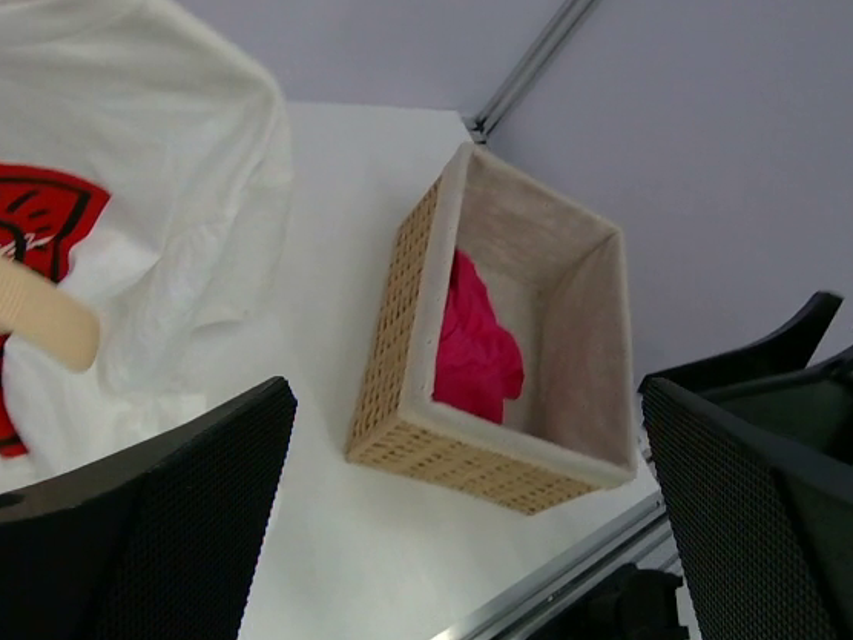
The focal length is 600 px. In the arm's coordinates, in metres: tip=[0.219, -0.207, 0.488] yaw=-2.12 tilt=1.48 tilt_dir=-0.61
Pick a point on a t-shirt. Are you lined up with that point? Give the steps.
T-shirt: pixel (138, 135)
Spot straight below the gripper: (167, 617)
Offset right in the image ≈ -0.121 m
Offset up in the image ≈ 0.230 m
Image right, in the arm's axes = (cos(yaw), sin(yaw)) = (cos(-2.12), sin(-2.12)) = (-0.522, -0.853)
Image up, in the arm's axes = (-sin(yaw), cos(yaw)) = (0.853, -0.522)
Move = offset right × image right + offset up × image up = -0.121 × (-0.522, -0.853) + 0.230 × (0.853, -0.522) = (0.259, -0.017) m
Goal = tip + move = (0.219, -0.207) + (0.259, -0.017) = (0.478, -0.224) m
Length of the move = √(0.259² + (-0.017)²) = 0.260 m
Lined up (within 0.02 m)? 0.260 ≥ 0.02, so no
